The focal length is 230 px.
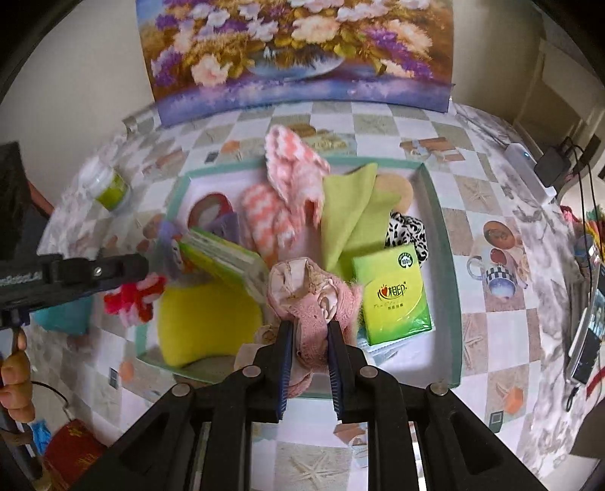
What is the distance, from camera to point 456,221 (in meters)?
0.22

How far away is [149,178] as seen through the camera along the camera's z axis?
311 mm

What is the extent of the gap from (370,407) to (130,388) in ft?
0.88

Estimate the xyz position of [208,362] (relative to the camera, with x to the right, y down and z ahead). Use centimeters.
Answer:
(-9.0, 8.7, 18.6)

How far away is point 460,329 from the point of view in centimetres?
15.1

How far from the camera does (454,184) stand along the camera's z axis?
238mm

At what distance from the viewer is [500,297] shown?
0.18 m

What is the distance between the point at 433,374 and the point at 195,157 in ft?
1.37

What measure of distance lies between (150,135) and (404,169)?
53.3 cm

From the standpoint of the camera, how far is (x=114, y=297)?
4.69 inches

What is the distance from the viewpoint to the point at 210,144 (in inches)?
12.42

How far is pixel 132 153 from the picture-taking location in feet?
1.20

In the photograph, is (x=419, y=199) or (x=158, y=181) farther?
(x=158, y=181)

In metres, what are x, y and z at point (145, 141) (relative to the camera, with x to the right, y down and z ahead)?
(-0.369, -0.285, 0.378)

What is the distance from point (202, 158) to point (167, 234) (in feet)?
0.56

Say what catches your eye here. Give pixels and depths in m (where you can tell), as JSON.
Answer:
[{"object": "green tissue pack", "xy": [395, 293], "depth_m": 0.147}, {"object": "yellow sponge", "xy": [204, 321], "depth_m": 0.171}, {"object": "bunched pink lace cloth", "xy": [314, 298]}, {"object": "green-rimmed tray", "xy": [438, 212], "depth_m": 0.196}]

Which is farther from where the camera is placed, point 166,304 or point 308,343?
point 166,304

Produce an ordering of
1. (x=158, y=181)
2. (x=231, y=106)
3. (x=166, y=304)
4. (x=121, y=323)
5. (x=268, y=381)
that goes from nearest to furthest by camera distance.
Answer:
(x=268, y=381) → (x=166, y=304) → (x=121, y=323) → (x=158, y=181) → (x=231, y=106)
